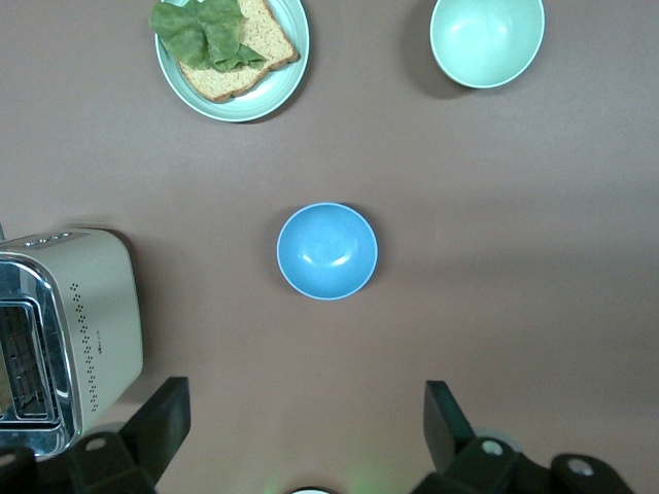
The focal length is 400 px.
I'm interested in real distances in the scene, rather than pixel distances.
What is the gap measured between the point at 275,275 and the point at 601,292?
0.50 metres

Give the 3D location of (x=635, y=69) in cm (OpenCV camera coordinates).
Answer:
(40.6, -24.4, 53.2)

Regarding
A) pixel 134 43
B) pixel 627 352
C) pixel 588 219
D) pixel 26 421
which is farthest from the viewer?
pixel 627 352

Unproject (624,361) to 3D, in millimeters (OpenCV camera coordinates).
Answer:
(460, 174, 623)

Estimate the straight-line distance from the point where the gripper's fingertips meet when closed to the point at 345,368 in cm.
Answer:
49.0

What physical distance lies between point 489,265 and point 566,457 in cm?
52.4

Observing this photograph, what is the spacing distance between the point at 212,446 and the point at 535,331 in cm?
56.1

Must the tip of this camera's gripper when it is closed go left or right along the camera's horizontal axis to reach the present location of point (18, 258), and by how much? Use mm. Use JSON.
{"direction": "left", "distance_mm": 328}

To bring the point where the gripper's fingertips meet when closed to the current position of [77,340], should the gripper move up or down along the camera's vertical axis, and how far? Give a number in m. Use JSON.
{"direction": "down", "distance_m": 0.041}

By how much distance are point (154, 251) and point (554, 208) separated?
59.3cm

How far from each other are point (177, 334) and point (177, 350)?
0.03 m

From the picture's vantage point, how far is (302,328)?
624 millimetres

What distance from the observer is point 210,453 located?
676mm

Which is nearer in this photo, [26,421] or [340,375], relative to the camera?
[26,421]

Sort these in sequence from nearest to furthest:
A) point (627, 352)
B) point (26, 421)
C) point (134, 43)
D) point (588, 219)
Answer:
1. point (26, 421)
2. point (134, 43)
3. point (588, 219)
4. point (627, 352)

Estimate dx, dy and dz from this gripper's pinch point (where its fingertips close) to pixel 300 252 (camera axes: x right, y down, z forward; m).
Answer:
(-0.037, -0.060, 0.419)

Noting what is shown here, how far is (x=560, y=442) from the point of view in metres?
0.66

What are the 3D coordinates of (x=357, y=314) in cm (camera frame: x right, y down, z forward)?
(3.9, 9.7, 61.8)

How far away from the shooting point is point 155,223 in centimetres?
59.2

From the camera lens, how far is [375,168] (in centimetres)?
56.9

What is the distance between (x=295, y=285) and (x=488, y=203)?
0.30 m

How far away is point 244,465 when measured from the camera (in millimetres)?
680

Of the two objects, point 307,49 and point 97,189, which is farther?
point 97,189

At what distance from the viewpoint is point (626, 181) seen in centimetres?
56.3

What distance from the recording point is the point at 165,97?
0.55 meters

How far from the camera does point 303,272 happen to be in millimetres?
581
